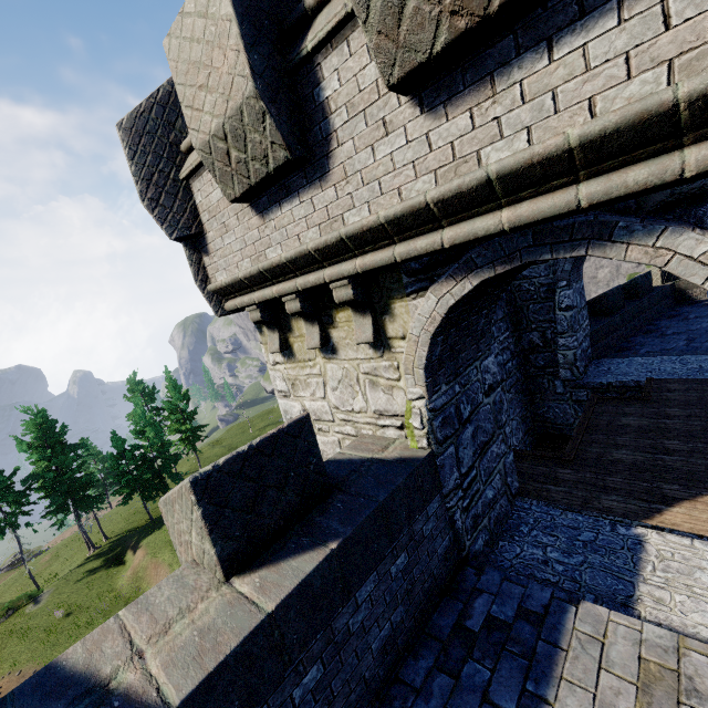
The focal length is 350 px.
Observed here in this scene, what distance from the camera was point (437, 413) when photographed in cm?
443

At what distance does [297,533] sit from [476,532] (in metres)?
2.87

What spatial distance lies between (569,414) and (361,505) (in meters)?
9.92

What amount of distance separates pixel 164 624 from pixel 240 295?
4295 millimetres

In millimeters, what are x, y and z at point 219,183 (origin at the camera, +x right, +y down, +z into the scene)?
(-1667, -2120, 4391)

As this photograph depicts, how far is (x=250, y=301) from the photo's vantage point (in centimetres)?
549

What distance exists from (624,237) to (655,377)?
9.30m

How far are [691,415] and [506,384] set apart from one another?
398cm

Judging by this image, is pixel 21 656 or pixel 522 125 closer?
pixel 522 125

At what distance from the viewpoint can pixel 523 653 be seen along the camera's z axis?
349 cm

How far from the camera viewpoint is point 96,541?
1320 inches

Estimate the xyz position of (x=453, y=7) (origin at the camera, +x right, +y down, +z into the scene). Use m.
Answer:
(0.64, -2.24, 2.29)

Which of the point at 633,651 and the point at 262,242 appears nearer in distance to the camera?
the point at 633,651

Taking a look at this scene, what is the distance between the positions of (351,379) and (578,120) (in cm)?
374

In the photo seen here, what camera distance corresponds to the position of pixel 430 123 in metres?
2.91

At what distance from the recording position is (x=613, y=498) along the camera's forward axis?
5.73 m

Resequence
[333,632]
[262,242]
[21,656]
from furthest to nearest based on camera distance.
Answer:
[21,656]
[262,242]
[333,632]

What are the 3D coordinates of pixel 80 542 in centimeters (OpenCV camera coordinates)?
(-2746, 1891, 3550)

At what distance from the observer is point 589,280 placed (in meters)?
72.7

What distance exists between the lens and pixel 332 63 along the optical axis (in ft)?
10.9

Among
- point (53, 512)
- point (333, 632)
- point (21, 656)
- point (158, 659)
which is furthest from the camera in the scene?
point (53, 512)

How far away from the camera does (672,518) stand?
5086mm

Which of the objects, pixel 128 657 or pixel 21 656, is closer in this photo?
pixel 128 657
